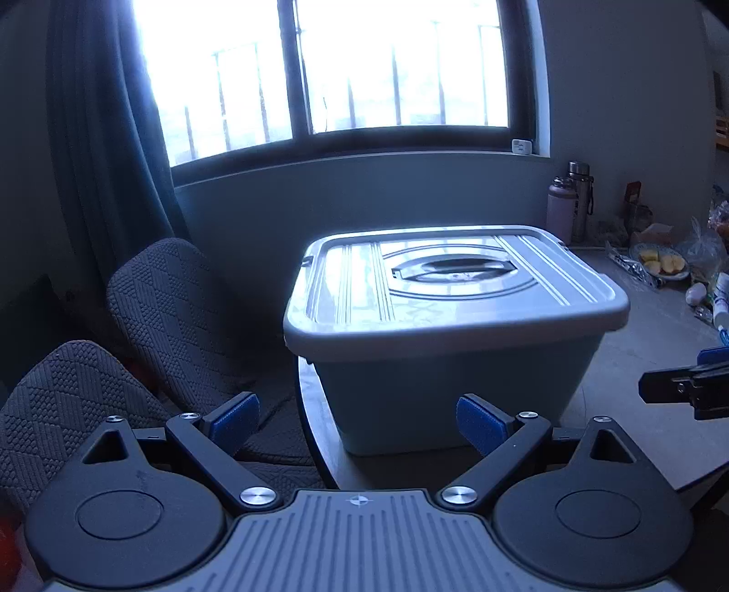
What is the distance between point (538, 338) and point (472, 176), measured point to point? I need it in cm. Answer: 78.1 centimetres
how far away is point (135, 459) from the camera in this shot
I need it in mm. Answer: 64 millimetres
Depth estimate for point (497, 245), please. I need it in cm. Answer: 38.7 centimetres
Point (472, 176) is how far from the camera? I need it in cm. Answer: 88.2 centimetres
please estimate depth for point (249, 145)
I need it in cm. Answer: 98.1 centimetres
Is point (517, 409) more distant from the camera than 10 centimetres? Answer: yes
